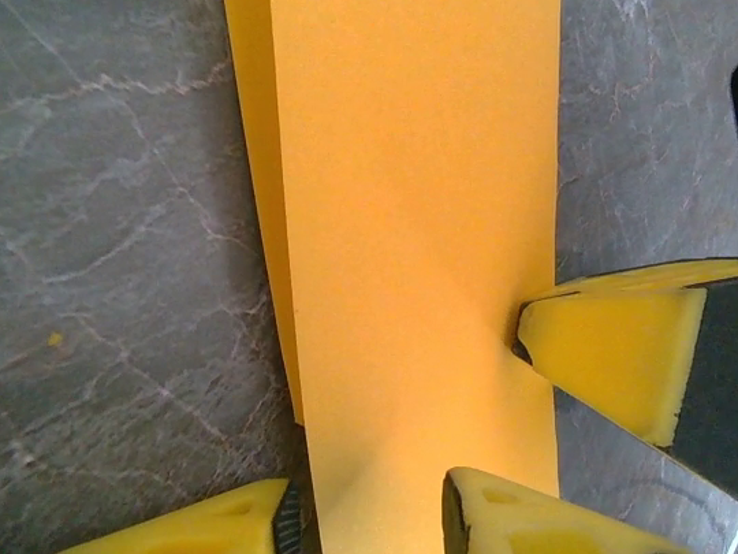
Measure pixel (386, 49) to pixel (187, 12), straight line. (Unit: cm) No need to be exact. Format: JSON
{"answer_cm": 4}
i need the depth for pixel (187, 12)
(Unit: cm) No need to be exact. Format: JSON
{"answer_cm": 8}
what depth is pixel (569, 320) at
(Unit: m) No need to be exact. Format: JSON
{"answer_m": 0.12}
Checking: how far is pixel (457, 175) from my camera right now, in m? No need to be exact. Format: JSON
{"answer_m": 0.12}
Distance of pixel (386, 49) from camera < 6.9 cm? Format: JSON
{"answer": false}
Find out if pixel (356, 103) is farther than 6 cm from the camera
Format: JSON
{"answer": true}
